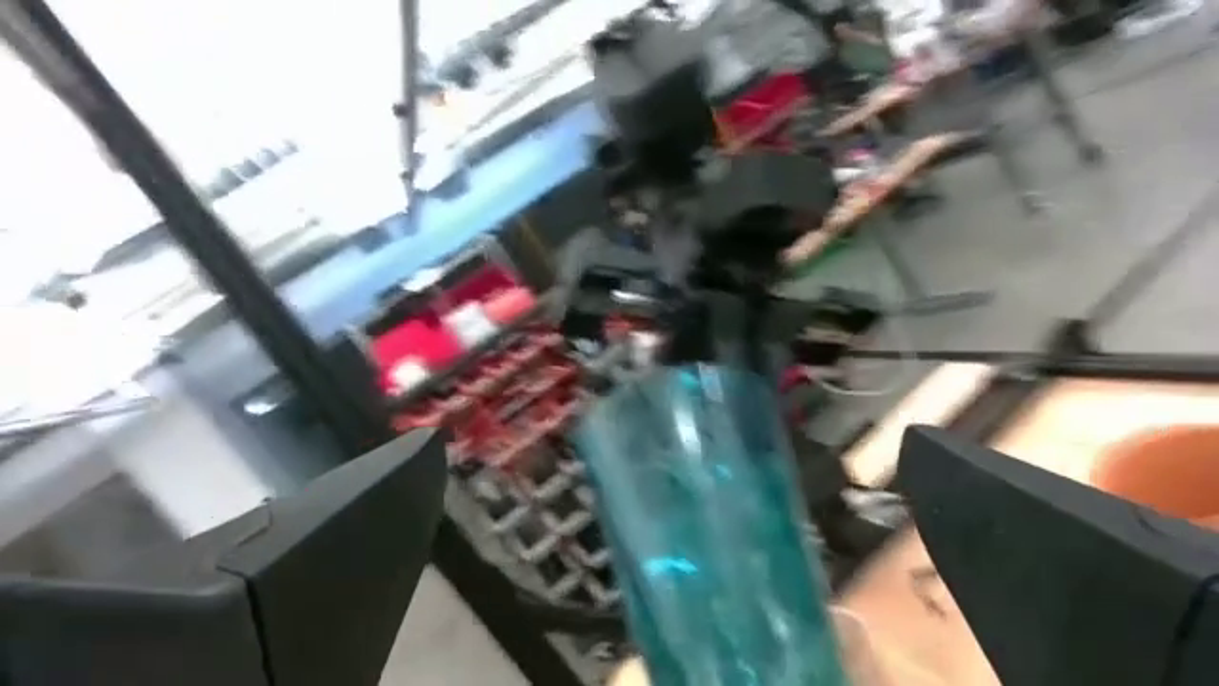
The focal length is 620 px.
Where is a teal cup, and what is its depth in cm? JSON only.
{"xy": [715, 515], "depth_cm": 22.3}
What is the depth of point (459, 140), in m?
4.488
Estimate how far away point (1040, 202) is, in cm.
339.5
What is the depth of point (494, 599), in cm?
58.2
